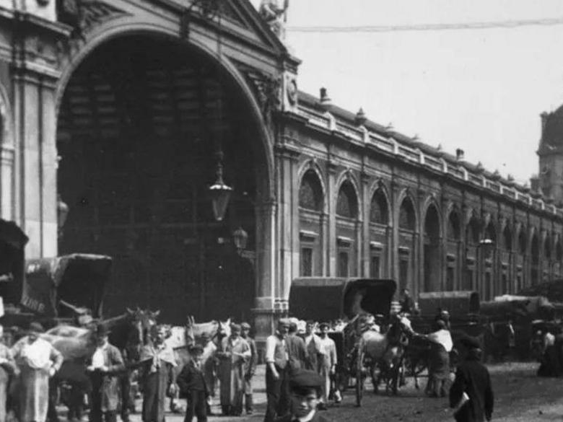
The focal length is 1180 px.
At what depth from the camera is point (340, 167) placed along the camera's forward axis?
42.2 m

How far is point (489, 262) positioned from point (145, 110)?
3079cm

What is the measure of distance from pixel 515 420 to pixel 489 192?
145 feet

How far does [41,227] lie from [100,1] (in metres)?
5.90

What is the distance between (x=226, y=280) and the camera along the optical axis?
3701 cm

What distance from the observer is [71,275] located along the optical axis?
868 inches

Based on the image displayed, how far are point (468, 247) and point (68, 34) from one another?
118 ft

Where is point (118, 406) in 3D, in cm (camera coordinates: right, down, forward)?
(-262, 315, 1902)

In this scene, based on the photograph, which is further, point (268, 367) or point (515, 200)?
point (515, 200)

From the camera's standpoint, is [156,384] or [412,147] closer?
[156,384]

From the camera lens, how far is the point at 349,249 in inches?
1704

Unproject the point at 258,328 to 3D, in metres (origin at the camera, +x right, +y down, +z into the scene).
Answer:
(-0.69, 3.56, 35.63)

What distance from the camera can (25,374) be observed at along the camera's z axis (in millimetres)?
16182

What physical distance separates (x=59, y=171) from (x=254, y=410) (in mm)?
17900

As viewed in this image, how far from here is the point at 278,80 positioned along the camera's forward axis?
36.7m

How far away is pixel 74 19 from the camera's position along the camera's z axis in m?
26.6

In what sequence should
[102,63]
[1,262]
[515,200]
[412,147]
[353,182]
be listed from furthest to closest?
[515,200]
[412,147]
[353,182]
[102,63]
[1,262]

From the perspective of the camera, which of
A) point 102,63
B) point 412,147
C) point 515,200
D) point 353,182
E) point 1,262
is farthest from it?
point 515,200

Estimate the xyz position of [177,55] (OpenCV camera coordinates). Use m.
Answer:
(-2.91, -4.35, 32.95)

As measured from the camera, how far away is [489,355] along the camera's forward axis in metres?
37.3

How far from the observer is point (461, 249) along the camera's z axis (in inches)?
2242

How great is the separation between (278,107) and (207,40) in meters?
4.68
